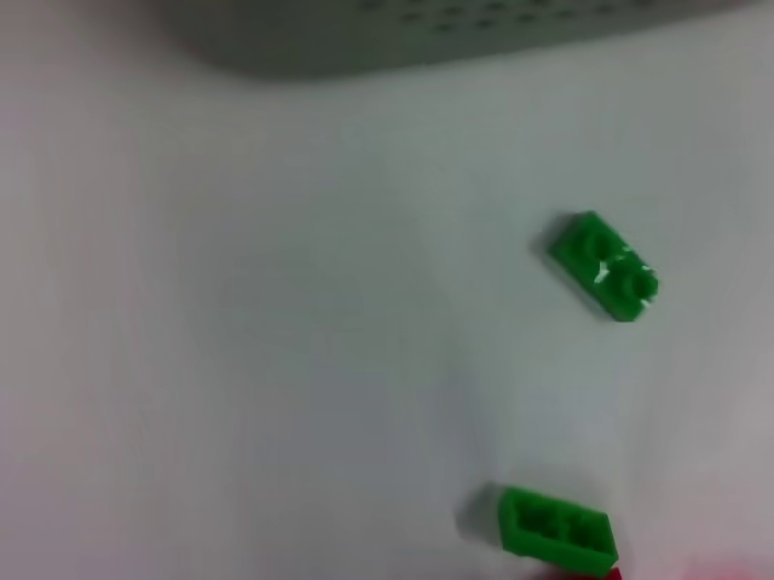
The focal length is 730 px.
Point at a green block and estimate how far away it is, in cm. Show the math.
Position in the image: (589, 248)
Edge pixels: (567, 228), (647, 307)
Span in the image = sqrt((647 - 567)^2 + (307 - 228)^2) = 112 px
Real span ≈ 3.3 cm
Distance = focal length * real span / span in the image = 730 * 3.3 / 112 = 21.5 cm
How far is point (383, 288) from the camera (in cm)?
21.0
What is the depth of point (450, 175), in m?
0.213
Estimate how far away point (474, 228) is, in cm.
21.4
